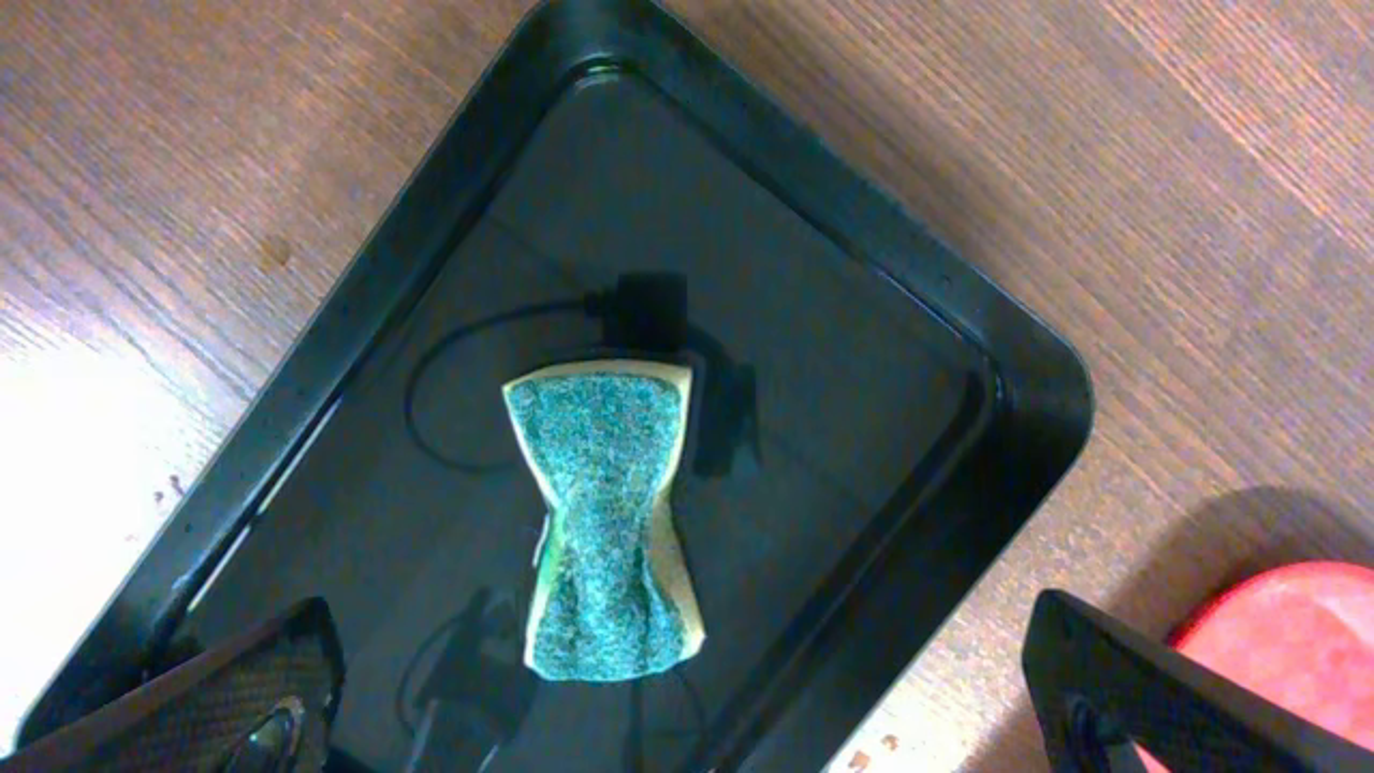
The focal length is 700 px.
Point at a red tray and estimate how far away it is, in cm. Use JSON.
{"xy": [1289, 623], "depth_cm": 24.9}
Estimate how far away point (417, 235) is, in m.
0.200
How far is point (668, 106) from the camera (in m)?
0.214
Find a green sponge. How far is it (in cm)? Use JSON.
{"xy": [610, 520], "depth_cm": 19.8}
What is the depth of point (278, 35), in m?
0.209
